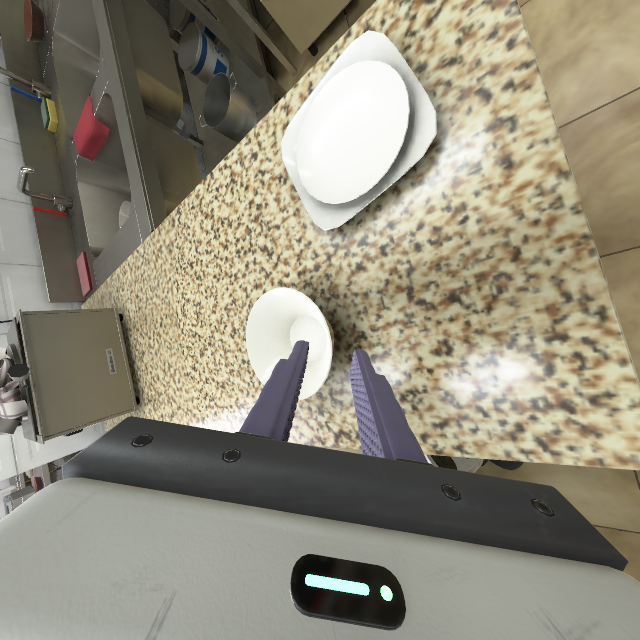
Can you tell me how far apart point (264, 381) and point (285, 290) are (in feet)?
0.407

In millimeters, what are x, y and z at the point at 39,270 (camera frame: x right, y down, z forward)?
(-1039, -183, 906)

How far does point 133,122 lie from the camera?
0.634 meters

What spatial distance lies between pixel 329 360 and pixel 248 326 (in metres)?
0.130

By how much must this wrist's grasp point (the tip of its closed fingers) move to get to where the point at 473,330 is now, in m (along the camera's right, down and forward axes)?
(0.141, -0.022, 0.031)

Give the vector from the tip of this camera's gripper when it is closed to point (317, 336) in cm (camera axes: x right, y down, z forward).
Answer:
(-1.1, -1.1, 11.7)

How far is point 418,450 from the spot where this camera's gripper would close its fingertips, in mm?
117

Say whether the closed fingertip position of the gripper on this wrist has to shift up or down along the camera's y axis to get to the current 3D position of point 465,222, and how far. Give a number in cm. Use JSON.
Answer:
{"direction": "up", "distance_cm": 12.5}

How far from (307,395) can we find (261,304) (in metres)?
0.127

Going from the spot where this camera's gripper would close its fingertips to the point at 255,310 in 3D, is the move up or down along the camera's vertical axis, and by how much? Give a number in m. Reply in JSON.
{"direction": "up", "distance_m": 0.045}

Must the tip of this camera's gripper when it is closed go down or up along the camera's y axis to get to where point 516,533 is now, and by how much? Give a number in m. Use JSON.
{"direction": "down", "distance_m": 0.016}

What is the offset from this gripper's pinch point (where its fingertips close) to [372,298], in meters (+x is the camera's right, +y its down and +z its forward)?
(0.054, -0.058, 0.085)

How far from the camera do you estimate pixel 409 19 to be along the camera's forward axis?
0.800 ft

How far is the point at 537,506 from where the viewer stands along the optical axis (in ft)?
0.209

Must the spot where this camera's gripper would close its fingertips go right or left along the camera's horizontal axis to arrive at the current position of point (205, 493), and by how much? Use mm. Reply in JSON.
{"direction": "left", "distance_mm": 34}

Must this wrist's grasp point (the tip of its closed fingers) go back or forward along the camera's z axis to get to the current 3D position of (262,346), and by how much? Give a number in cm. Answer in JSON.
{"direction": "forward", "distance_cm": 13.1}

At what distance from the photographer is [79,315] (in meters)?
0.641

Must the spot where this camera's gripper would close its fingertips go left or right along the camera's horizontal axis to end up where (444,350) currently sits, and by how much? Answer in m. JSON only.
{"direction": "right", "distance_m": 0.120}

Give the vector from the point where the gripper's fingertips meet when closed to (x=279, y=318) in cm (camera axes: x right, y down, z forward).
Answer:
(-6.4, -3.4, 12.9)

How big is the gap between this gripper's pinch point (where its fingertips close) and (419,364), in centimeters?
12.0
